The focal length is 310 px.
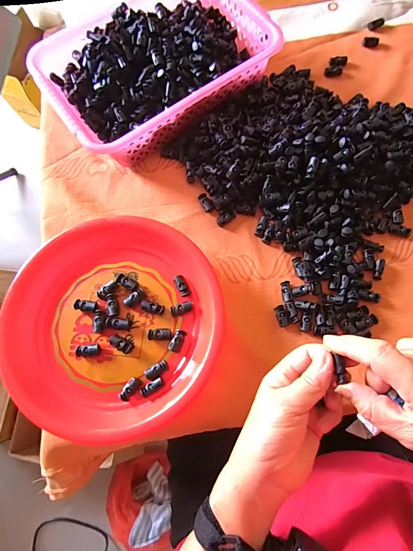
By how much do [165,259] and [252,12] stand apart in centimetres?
36.4

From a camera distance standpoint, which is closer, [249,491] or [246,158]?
[249,491]

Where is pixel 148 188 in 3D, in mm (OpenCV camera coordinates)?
(-82, -126, 463)

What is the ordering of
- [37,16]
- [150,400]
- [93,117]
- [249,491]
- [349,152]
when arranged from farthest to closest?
[37,16] → [93,117] → [349,152] → [150,400] → [249,491]

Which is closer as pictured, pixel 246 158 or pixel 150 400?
pixel 150 400

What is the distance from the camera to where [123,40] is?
0.442 metres

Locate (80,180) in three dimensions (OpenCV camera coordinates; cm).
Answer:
(-18.2, -13.8, 47.3)

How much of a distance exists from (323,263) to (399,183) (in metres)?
0.154

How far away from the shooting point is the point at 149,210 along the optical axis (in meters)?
0.449

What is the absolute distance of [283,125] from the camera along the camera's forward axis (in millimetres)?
428

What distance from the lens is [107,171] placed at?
18.85 inches

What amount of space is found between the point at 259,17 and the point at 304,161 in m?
0.215

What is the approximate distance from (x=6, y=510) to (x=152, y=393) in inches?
39.70

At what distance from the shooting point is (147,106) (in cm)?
43.4

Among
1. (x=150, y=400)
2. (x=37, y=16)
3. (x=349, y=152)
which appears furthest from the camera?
(x=37, y=16)

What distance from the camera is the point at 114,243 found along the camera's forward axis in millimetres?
413

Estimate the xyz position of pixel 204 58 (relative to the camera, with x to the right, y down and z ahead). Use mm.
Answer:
(-2, -295, 435)

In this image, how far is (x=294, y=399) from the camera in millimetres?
242

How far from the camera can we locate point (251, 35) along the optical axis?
458 millimetres

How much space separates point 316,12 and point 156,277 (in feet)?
1.702

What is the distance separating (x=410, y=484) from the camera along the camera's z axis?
317mm

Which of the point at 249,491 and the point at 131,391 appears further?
the point at 131,391

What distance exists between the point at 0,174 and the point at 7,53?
416 mm
